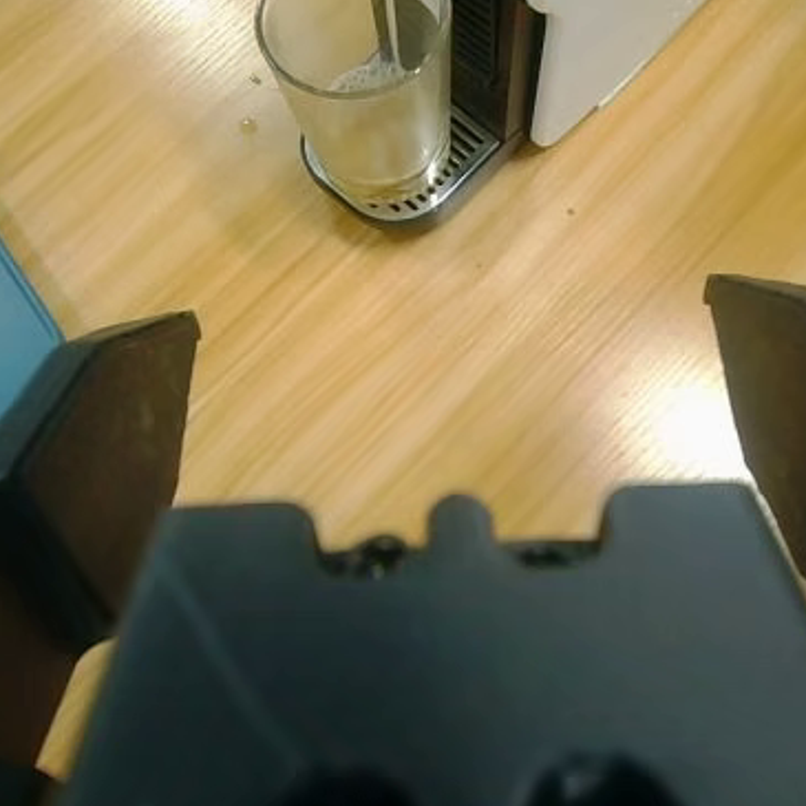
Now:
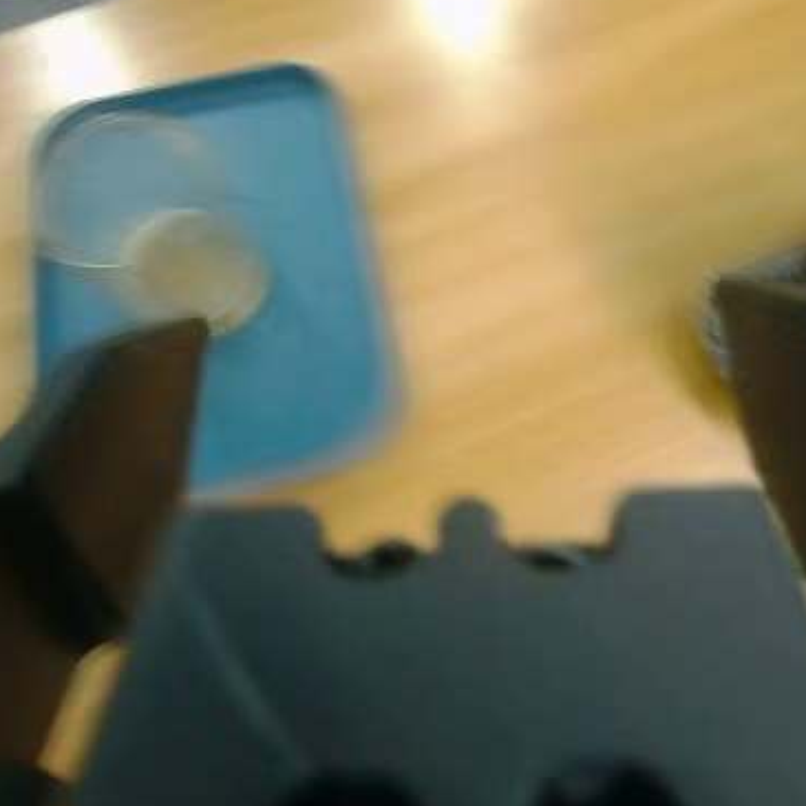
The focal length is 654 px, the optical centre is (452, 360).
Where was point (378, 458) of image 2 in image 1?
hidden
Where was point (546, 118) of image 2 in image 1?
[126, 38]
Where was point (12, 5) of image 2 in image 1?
out of view
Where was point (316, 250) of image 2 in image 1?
out of view
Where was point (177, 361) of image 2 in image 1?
on the gripper
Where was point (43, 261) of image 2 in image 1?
out of view
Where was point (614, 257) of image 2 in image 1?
[225, 139]
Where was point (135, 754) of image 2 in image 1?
on the gripper
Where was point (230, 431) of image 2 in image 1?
out of view
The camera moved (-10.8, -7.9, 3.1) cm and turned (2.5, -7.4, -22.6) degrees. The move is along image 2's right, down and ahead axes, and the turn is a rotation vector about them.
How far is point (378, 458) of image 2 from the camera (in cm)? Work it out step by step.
Match in image 1: hidden, so can't triangulate
Depth ≈ 30.5 cm
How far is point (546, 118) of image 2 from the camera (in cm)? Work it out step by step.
Match in image 1: (126, 38)
Lens distortion: small
With the camera's turn undone = (126, 38) rotated by (-2.5, 7.4, 22.6) degrees = (360, 7)
Parallax in x = 360 − 546 = -186 px
Pixels from centre = 360 − 452 = -92 px
Depth = (focal length × move right − pixels from centre × move ahead) / parallax = (654 × (-10.8) − (-92) × 3.1) / (-186) = (-7063.2 − (-285.2)) / (-186) = -6778 / (-186) = 36.4 cm
